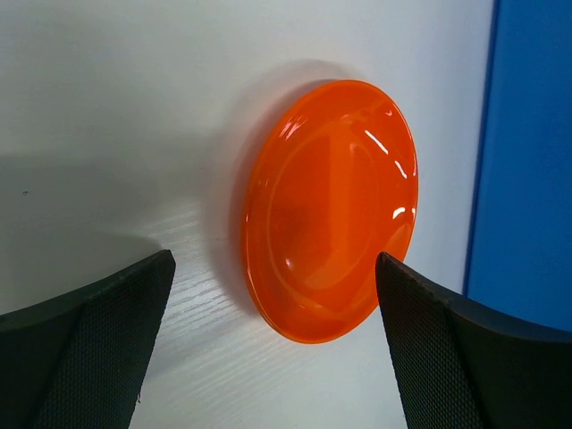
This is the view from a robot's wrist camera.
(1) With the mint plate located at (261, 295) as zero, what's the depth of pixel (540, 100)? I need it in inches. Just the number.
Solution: no mint plate visible
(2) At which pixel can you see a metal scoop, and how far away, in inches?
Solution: not in frame
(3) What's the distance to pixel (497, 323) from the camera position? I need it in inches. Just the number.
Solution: 2.9
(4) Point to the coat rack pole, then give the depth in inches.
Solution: not in frame
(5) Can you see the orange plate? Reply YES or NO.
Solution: YES
